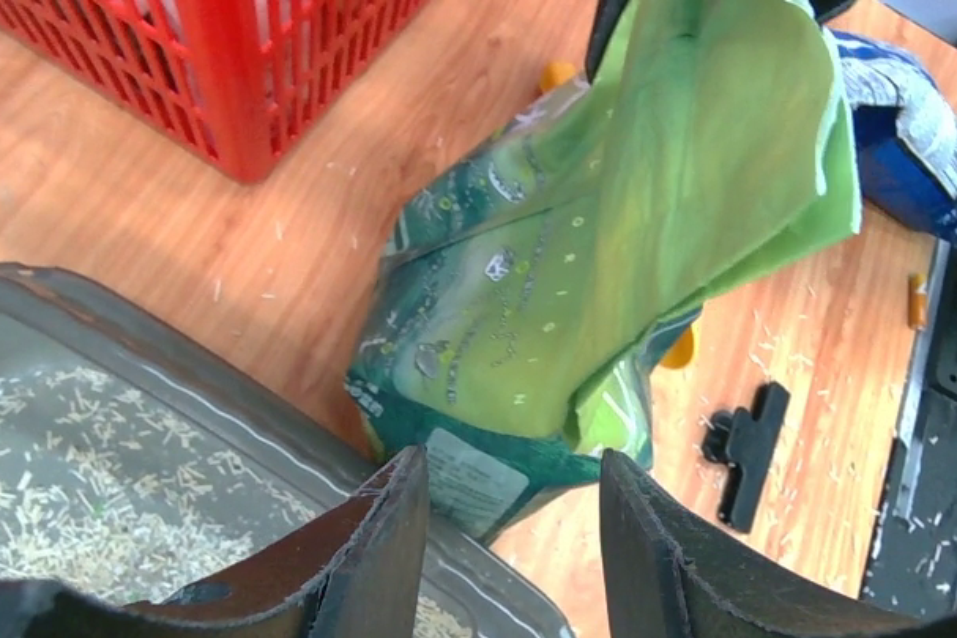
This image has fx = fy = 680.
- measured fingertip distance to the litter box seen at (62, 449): 28.8cm
